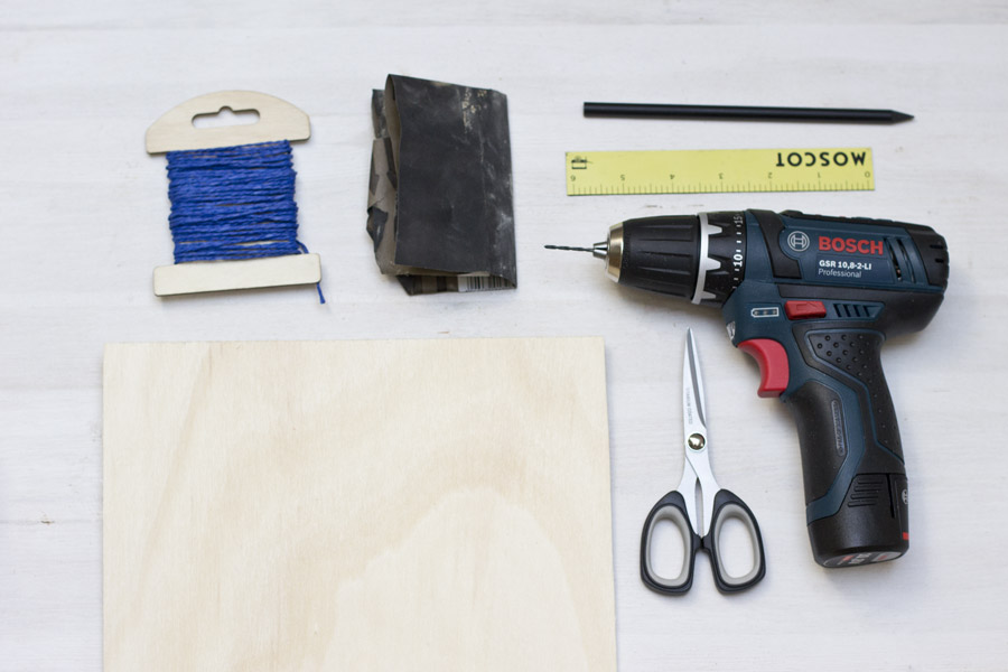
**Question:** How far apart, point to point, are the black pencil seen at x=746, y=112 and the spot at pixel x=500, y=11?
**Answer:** 144 mm

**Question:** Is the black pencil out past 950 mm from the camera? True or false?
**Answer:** false

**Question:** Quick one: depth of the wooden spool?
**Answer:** 638 mm

